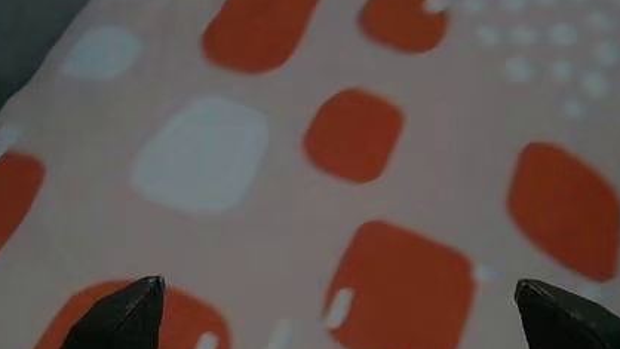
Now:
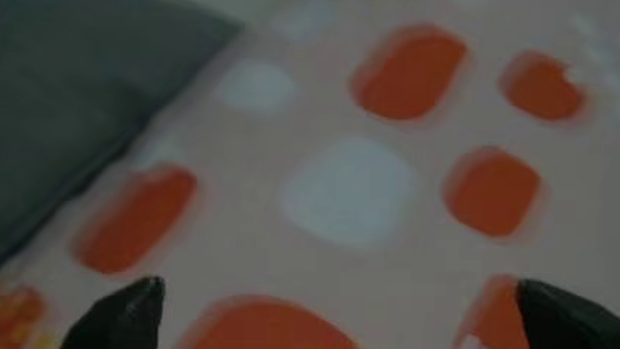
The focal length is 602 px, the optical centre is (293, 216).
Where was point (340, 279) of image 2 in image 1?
[202, 251]
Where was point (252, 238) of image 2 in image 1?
[108, 220]
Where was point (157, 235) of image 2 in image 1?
[7, 232]
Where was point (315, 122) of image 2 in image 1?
[167, 87]
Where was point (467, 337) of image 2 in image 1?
[340, 291]
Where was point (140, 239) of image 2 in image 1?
out of view
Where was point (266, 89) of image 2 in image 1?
[114, 58]
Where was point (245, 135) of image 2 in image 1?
[94, 111]
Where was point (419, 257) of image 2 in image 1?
[283, 215]
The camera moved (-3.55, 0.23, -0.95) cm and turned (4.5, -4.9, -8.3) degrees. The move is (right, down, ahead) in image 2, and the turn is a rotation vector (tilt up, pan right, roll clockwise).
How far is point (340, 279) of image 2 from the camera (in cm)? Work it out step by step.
Match in image 1: (202, 251)
Lens distortion: small
Corrected for the turn = (202, 251) rotated by (-4.5, 4.9, 8.3) degrees = (246, 288)
Disparity in x = 246 − 340 = -94 px
Pixels from centre = 246 − 293 = -47 px
Depth = (focal length × move right − pixels from centre × move ahead) / disparity = (602 × (-3.55) − (-47) × (-0.95)) / (-94) = (-2137.1 − 44.65) / (-94) = -2181.75 / (-94) = 23.2 cm
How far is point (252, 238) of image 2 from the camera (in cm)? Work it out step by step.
Match in image 1: (108, 220)
Lens distortion: small
Corrected for the turn = (108, 220) rotated by (-4.5, 4.9, 8.3) degrees = (161, 244)
Disparity in x = 161 − 252 = -91 px
Pixels from centre = 161 − 293 = -132 px
Depth = (focal length × move right − pixels from centre × move ahead) / disparity = (602 × (-3.55) − (-132) × (-0.95)) / (-91) = (-2137.1 − 125.4) / (-91) = -2262.5 / (-91) = 24.9 cm
